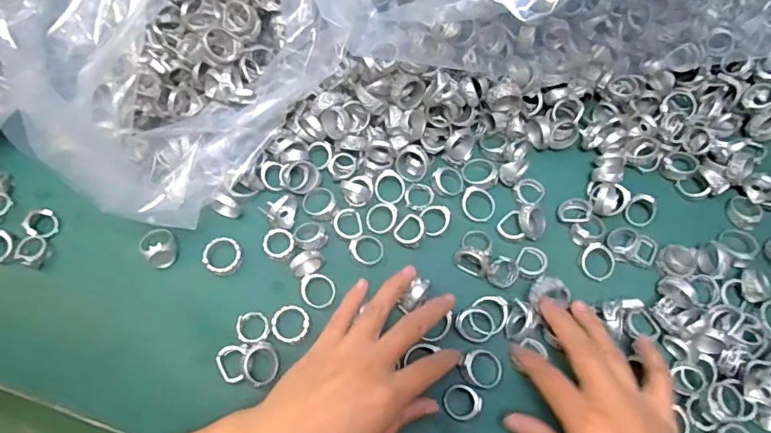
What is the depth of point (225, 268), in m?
0.380
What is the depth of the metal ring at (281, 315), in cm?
36.3
